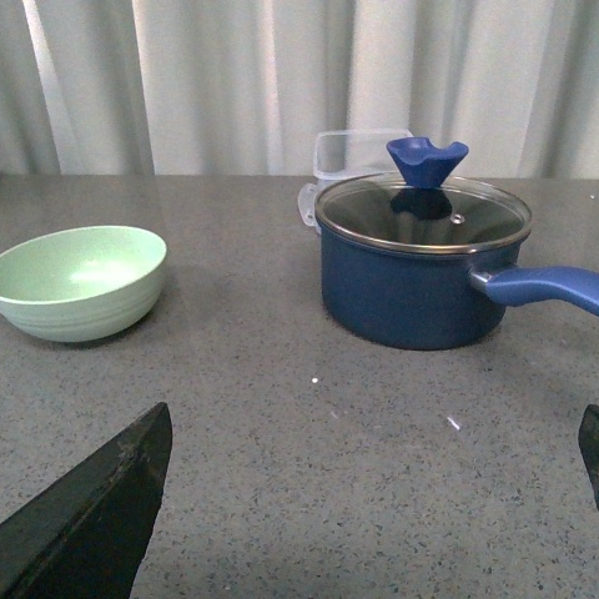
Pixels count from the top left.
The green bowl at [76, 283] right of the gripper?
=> No
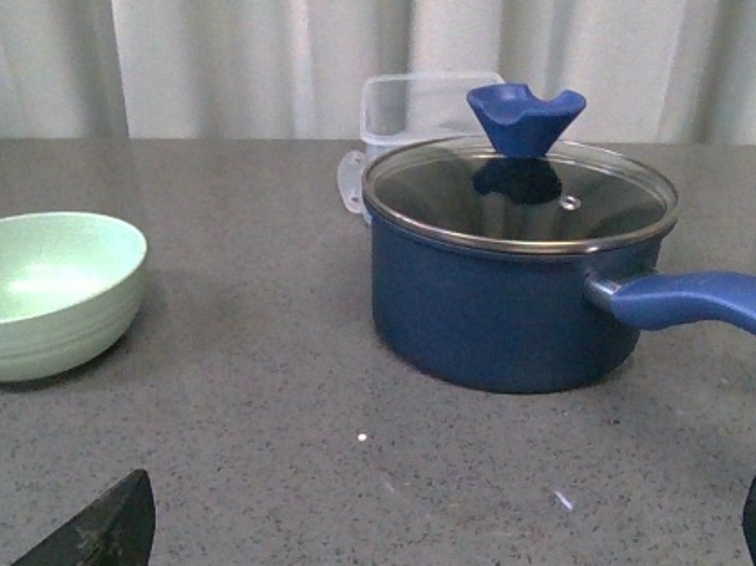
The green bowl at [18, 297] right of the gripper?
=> No
